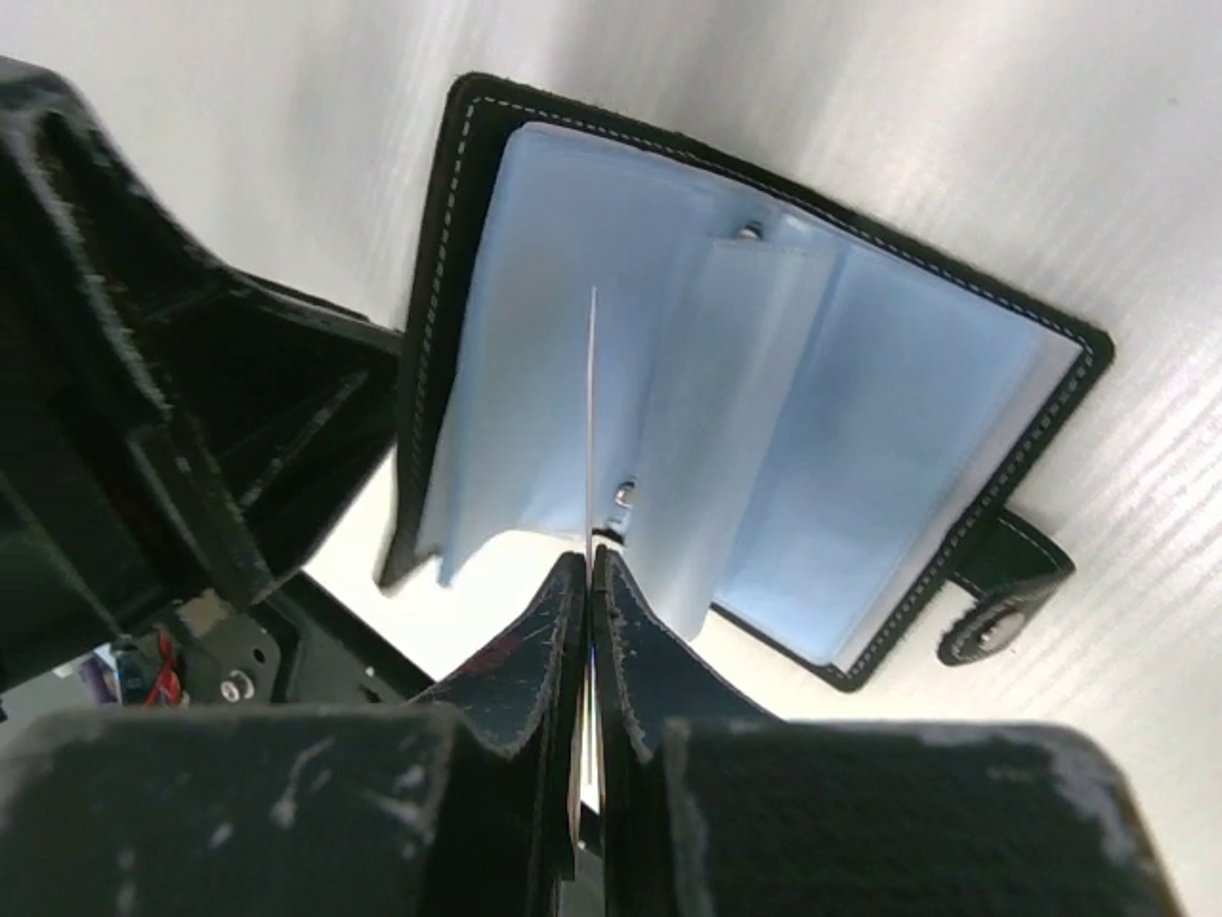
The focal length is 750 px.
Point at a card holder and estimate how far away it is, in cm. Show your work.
Pixel: (829, 402)
Edge pixels: (408, 323), (1026, 466)
Size in the image = √((1026 − 408)² + (466 − 323)²) = 634 px
Real size ≈ 13.8 cm
Distance = focal length × real size ÷ size in the image = 750 × 13.8 ÷ 634 = 16.3 cm
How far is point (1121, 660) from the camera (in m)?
0.163
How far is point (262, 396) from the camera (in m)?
0.155
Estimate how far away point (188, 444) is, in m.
0.129
